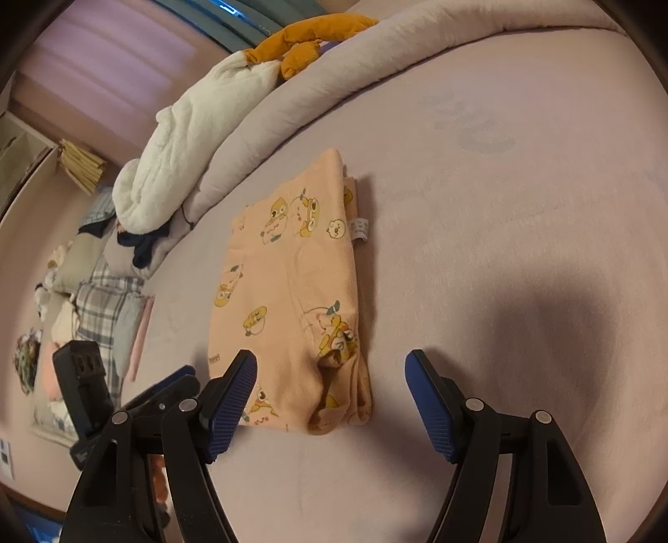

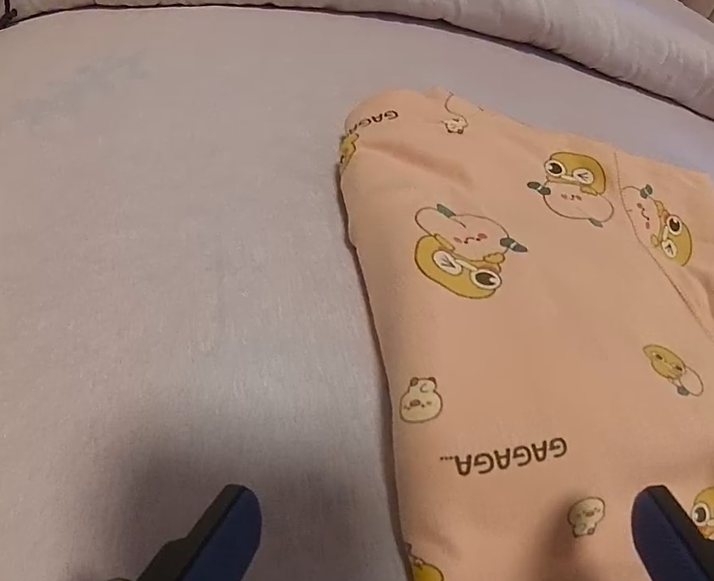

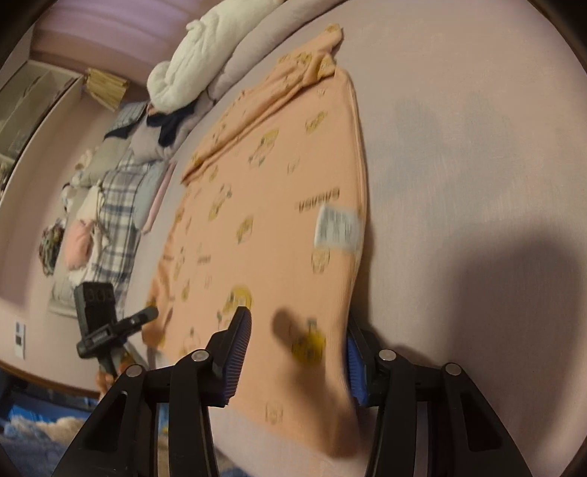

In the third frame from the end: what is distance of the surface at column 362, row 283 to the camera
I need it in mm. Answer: 166 mm
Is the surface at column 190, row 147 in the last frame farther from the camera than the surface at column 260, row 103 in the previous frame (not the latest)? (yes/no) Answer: Yes
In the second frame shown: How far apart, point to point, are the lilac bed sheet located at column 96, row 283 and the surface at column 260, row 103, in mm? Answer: 137 mm
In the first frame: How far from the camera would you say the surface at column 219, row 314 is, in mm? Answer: 226 mm
